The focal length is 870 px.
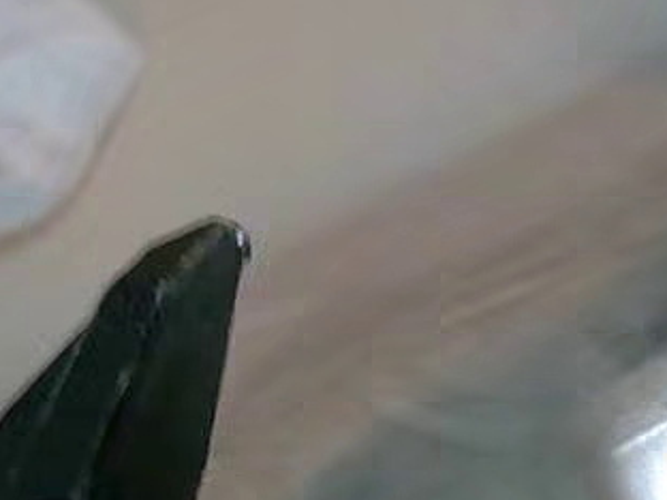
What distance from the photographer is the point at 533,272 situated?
10.84 inches

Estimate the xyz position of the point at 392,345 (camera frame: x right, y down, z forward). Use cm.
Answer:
(1.9, 3.0, 28.4)

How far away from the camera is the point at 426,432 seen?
343 mm

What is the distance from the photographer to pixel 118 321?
0.282 feet

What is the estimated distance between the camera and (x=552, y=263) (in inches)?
10.81

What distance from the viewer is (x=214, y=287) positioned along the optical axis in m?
0.103

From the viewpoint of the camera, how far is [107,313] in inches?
3.41

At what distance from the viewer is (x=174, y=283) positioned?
9.1 centimetres

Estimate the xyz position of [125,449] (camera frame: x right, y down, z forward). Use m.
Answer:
(-0.017, 0.017, 0.079)

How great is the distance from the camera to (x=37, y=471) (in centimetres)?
7.3

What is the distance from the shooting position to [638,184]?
26.2 cm

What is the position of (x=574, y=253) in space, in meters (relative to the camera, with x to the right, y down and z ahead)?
(0.076, 0.001, 0.273)
